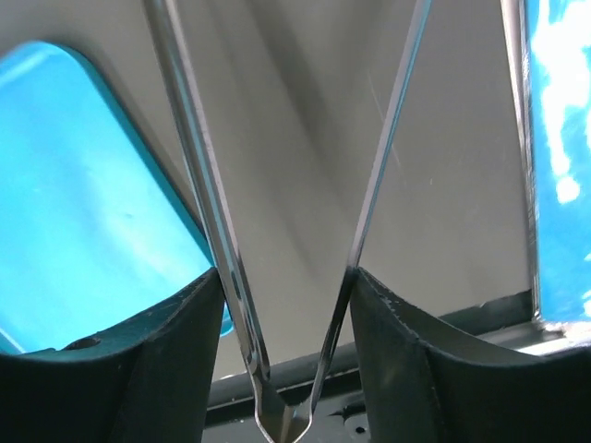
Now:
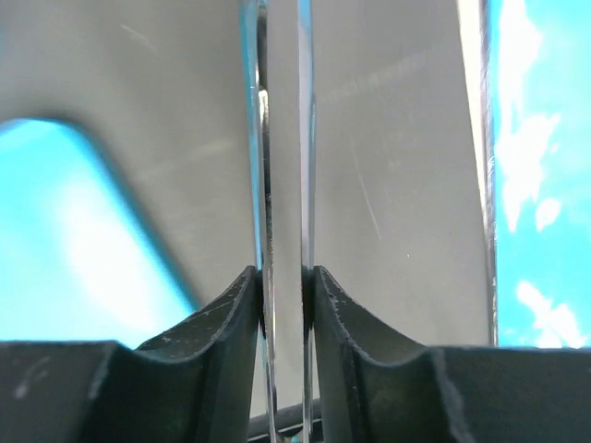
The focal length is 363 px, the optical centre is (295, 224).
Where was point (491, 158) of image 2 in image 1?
[527, 55]
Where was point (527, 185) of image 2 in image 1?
[573, 86]
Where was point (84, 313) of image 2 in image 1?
[101, 251]
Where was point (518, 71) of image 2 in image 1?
out of view
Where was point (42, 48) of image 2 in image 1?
out of view
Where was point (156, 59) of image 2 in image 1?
out of view
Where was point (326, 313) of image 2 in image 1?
on the gripper
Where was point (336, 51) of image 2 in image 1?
out of view
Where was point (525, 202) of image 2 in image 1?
[570, 108]
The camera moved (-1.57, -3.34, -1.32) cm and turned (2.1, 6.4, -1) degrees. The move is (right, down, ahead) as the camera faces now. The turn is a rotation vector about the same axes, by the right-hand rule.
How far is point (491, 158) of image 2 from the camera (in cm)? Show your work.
Same point in image 1: (527, 55)
Lens distortion: small
Without the rotation = (527, 55) rotated by (-2.1, -6.4, 1) degrees = (473, 84)
Parallax in y = 84 − 158 = -74 px
Pixels from centre = 84 − 224 = -140 px
Depth = (focal length × move down − pixels from centre × move ahead) ÷ parallax = (363 × (-3.34) − (-140) × (-1.32)) ÷ (-74) = (-1212.42 − 184.8) ÷ (-74) = -1397.22 ÷ (-74) = 18.9 cm
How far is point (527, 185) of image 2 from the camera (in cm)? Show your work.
Same point in image 1: (573, 86)
Lens distortion: small
Without the rotation = (573, 86) rotated by (-2.1, -6.4, 1) degrees = (513, 115)
Parallax in y = 115 − 185 = -70 px
Pixels from centre = 115 − 224 = -109 px
Depth = (focal length × move down − pixels from centre × move ahead) ÷ parallax = (363 × (-3.34) − (-109) × (-1.32)) ÷ (-70) = (-1212.42 − 143.88) ÷ (-70) = -1356.3 ÷ (-70) = 19.4 cm
